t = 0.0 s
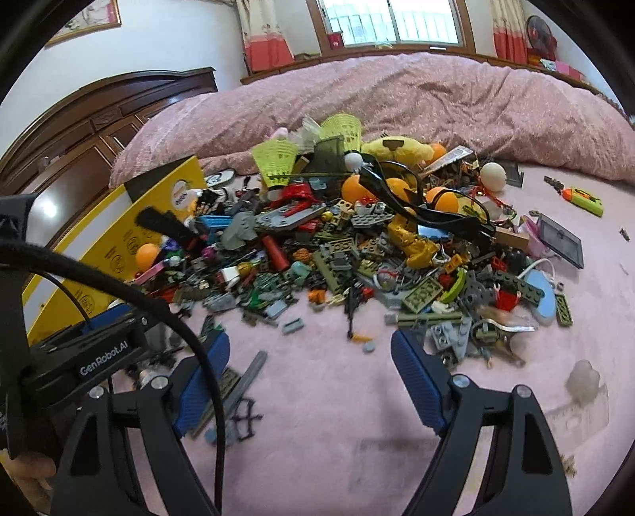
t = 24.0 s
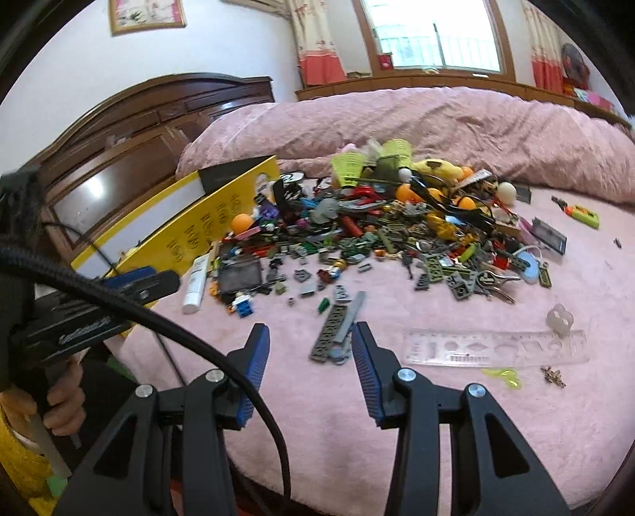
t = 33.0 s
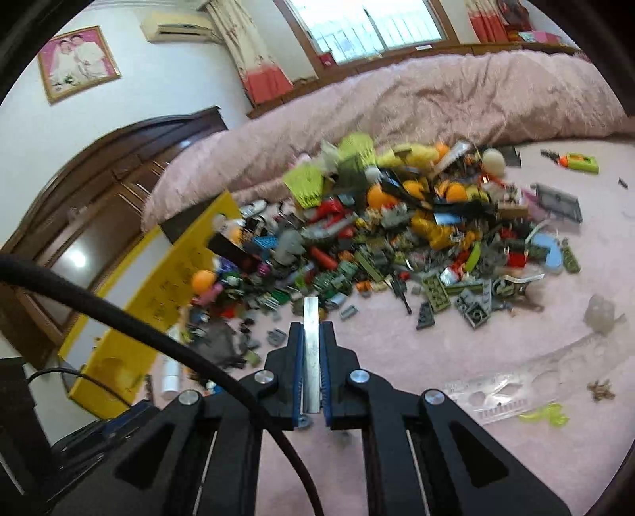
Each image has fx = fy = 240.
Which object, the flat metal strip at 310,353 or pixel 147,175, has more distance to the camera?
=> pixel 147,175
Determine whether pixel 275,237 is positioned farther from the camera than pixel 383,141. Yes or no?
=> no
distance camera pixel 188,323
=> 31.5 cm
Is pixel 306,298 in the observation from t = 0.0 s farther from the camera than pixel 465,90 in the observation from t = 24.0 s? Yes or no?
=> no
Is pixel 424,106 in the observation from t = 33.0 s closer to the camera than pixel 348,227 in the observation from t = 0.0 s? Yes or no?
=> no
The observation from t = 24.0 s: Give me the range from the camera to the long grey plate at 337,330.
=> 21.9 cm
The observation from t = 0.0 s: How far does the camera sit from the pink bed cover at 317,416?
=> 12.9 cm
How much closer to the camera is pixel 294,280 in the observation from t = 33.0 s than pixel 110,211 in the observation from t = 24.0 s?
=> 42.7 cm
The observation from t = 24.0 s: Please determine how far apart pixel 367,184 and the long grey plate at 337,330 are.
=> 27.5 cm
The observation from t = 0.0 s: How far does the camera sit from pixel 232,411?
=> 14.0 cm
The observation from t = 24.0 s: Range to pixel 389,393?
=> 7.1 cm
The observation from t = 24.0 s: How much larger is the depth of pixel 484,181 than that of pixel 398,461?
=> 30.3 cm
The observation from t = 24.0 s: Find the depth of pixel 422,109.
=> 47.6 cm
